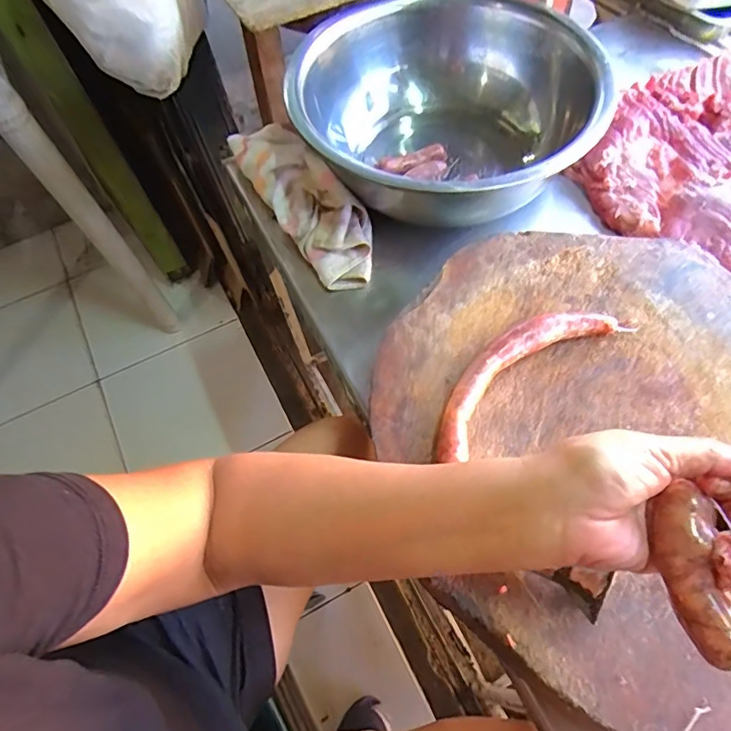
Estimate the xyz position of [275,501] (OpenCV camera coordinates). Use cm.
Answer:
(-5.5, 8.5, 31.7)

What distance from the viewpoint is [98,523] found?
0.847ft

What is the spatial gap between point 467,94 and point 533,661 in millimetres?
702

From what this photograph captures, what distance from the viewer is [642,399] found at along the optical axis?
41.7 centimetres

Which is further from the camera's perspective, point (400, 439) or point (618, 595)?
point (400, 439)

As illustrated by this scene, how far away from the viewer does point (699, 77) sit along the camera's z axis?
693 mm

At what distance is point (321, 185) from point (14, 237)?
1.422 metres

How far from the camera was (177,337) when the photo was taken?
1.398 metres

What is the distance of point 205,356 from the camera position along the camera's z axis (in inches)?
54.21

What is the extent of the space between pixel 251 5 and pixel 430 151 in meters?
0.293

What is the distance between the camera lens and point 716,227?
0.580m

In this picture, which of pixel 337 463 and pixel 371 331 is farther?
pixel 371 331

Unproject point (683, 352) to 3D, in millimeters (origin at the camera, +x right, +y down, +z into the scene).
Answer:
(278, -10, 434)

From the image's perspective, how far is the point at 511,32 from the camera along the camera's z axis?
2.152 ft

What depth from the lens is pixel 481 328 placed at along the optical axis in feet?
1.518

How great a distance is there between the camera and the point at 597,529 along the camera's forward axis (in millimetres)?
251

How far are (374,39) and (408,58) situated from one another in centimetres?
5.8

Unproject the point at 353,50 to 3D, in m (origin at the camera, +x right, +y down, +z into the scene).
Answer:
(-0.014, -0.419, 0.709)

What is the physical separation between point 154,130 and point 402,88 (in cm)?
61.2

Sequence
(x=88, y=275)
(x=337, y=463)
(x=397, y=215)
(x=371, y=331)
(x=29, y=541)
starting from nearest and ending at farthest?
1. (x=29, y=541)
2. (x=337, y=463)
3. (x=371, y=331)
4. (x=397, y=215)
5. (x=88, y=275)

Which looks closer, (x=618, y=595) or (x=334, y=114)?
(x=618, y=595)

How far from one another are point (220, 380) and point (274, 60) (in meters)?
0.794

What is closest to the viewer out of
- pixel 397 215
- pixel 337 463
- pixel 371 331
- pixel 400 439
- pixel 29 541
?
pixel 29 541
